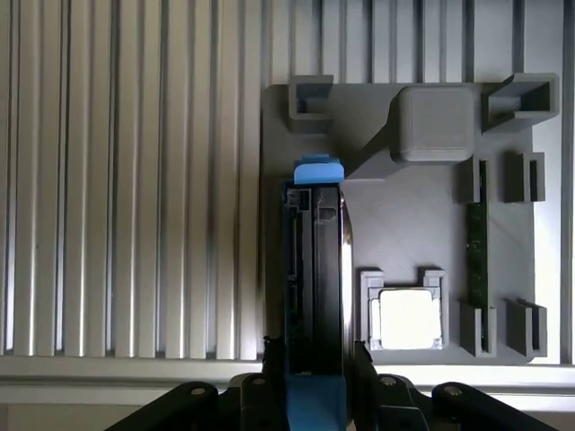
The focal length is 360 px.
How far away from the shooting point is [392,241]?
26.7 centimetres

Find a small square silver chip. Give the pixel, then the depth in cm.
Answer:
[408, 320], 25.1 cm

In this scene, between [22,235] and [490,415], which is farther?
[22,235]

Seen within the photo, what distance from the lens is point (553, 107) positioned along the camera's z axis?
22.9cm

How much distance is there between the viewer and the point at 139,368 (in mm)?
275

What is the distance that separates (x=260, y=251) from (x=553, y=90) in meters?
0.230

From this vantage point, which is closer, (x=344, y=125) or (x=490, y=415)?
(x=490, y=415)

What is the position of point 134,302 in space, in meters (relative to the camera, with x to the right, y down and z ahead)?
(-0.120, 0.065, 0.277)

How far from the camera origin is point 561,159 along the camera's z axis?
0.273 metres

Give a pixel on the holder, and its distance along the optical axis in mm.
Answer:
(404, 234), 267 mm

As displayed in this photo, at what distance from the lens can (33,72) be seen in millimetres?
276

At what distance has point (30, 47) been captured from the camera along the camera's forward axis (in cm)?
27.6

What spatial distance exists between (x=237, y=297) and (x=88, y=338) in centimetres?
12.3

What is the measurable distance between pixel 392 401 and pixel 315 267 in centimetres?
4.4

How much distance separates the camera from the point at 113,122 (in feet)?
0.909

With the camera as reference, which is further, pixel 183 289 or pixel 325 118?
pixel 183 289

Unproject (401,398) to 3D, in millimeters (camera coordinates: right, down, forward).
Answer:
(30, 48, 93)

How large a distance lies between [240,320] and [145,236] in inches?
3.88

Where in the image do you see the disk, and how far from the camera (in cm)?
(315, 260), 11.7 cm

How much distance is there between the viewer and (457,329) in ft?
0.867
